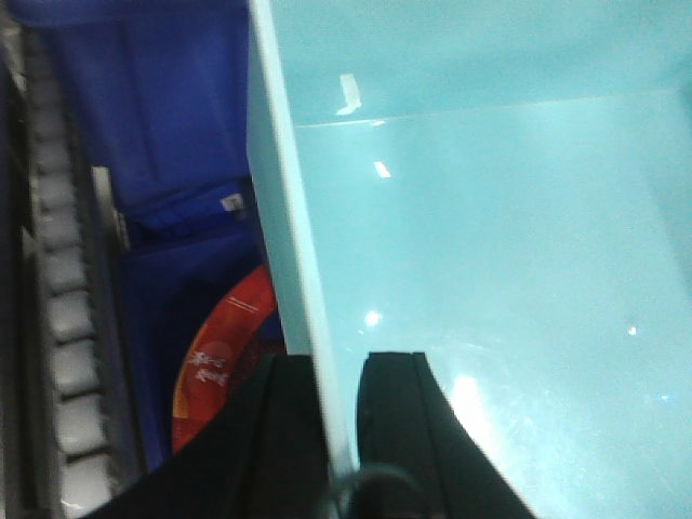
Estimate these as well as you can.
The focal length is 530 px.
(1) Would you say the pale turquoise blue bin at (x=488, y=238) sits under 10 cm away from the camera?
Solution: No
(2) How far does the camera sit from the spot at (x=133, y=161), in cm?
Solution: 40.4
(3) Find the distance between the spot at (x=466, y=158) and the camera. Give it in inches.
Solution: 9.9
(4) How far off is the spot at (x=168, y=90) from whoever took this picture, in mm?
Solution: 354
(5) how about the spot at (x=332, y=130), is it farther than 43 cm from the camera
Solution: No
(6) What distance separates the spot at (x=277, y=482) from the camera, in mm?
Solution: 74
